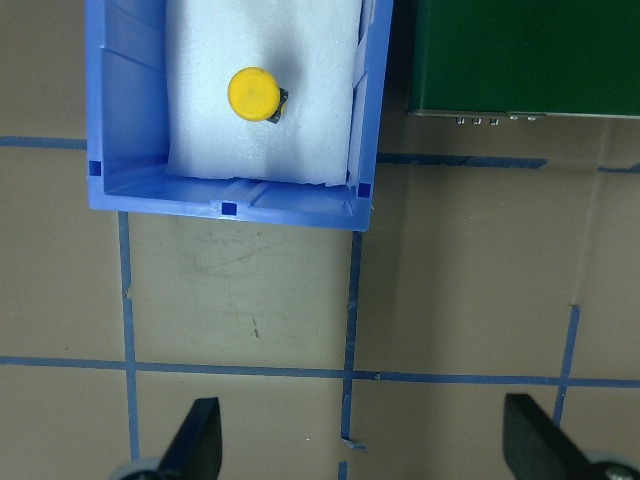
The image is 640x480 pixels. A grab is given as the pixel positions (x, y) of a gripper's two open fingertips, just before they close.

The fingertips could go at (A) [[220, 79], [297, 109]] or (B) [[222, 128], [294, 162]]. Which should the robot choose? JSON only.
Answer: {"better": "A", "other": "slips"}

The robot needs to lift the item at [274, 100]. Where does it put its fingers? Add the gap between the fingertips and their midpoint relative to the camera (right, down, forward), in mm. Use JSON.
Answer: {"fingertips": [[241, 131], [276, 61]], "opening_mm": 61, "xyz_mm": [-51, -115, 368]}

